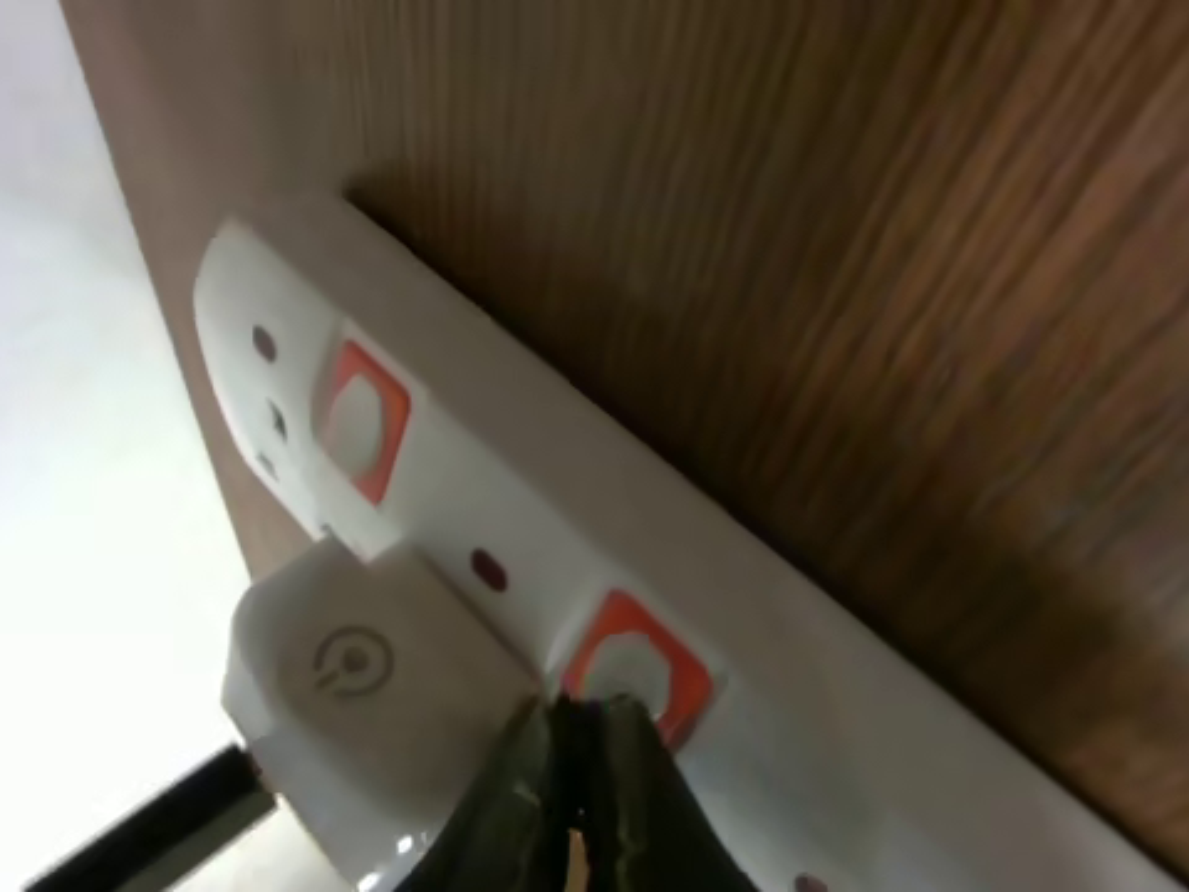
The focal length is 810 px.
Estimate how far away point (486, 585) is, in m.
0.108
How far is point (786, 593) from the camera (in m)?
0.095
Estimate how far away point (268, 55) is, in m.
0.133
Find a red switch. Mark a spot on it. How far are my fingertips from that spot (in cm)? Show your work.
Where the fingertips would meet: at (560, 739), depth ≈ 9.5 cm
Red switch: at (632, 657), depth ≈ 9.6 cm
Ahead = object depth - fingertip depth = 9.6 - 9.5 = 0.1 cm
Right of the fingertips ≈ 0.9 cm
Down from the fingertips ≈ -0.9 cm
Total distance = √(ahead² + right² + down²) = √(0.1² + 0.9² + (-0.9)²) = 1.3 cm
